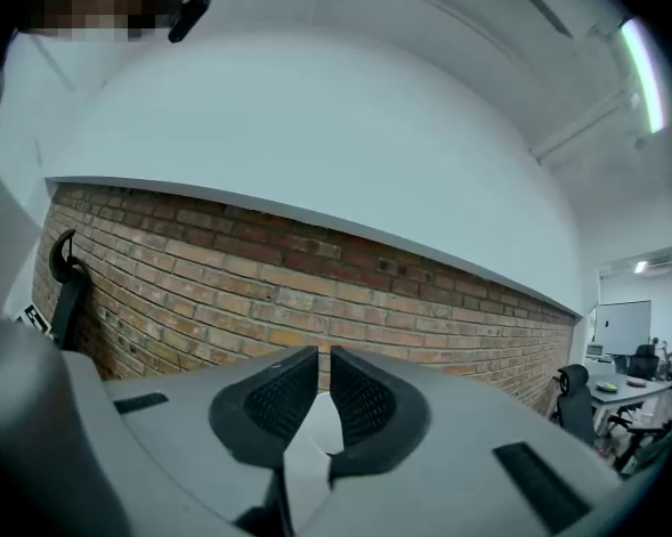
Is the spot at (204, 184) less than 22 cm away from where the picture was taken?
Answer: nope
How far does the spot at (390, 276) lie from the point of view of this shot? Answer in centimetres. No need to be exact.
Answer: That's 58 cm.
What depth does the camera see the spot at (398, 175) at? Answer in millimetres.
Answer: Around 474 mm.
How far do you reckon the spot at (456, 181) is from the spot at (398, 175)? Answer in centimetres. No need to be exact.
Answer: Close to 26 cm.
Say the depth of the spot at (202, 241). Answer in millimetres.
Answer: The spot at (202, 241) sits about 471 mm away.
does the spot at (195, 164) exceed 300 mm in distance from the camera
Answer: yep
